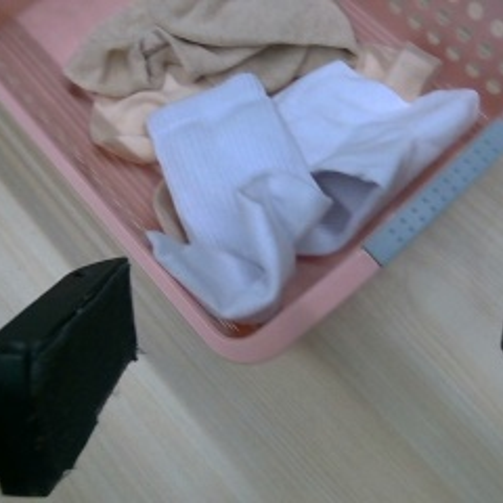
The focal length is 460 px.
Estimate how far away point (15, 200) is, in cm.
26.9
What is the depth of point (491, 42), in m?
0.233
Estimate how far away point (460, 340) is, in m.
0.240
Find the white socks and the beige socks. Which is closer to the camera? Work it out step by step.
White socks: at (265, 200), depth ≈ 20.2 cm
Beige socks: at (204, 42), depth ≈ 26.2 cm
Comparison: 20.2 < 26.2
Closer to the camera: white socks
